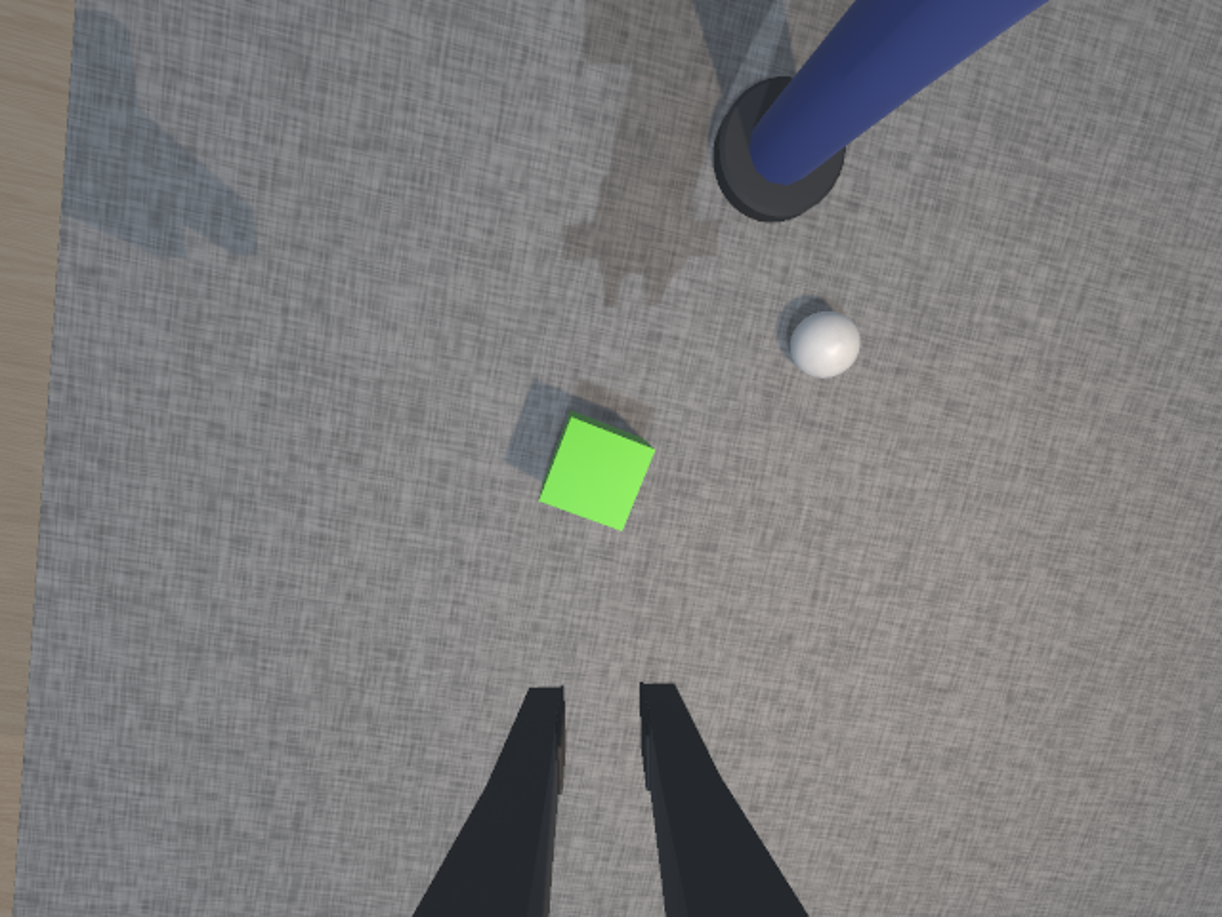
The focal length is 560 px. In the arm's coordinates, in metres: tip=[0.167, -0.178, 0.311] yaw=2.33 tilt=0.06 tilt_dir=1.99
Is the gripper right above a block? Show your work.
Block: at (596, 470)
Spot straight below the gripper: (578, 487)
Gap right in the picture ≈ 0.012 m
Gap up in the picture ≈ 0.012 m
Picture right, in the arm's axes = (cos(yaw), sin(yaw)) = (cos(2.33), sin(2.33)) = (-0.688, 0.725)
Picture up, in the arm's axes = (-sin(yaw), cos(yaw)) = (-0.725, -0.688)
Move = gap right × picture right + gap up × picture up = 0.012 × (-0.688, 0.725) + 0.012 × (-0.725, -0.688) = (-0.017, 0.000) m
New position = tip + move = (0.167, -0.178) + (-0.017, 0.000) = (0.150, -0.178) m
Length of the move = √((-0.017)² + 0.000²) = 0.017 m
Lined up (within 0.02 m)? 0.017 < 0.02, so yes
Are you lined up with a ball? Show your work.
Ball: at (825, 344)
Spot straight below the gripper: (578, 487)
Gap right in the picture ≈ 0.172 m
Gap up in the picture ≈ 0.090 m
Picture right, in the arm's axes = (cos(yaw), sin(yaw)) = (cos(2.33), sin(2.33)) = (-0.688, 0.725)
Picture up, in the arm's axes = (-sin(yaw), cos(yaw)) = (-0.725, -0.688)
Move = gap right × picture right + gap up × picture up = 0.172 × (-0.688, 0.725) + 0.090 × (-0.725, -0.688) = (-0.184, 0.063) m
New position = tip + move = (0.167, -0.178) + (-0.184, 0.063) = (-0.017, -0.115) m
Length of the move = √((-0.184)² + 0.063²) = 0.194 m
Lined up (within 0.02 m)? 0.194 ≥ 0.02, so no
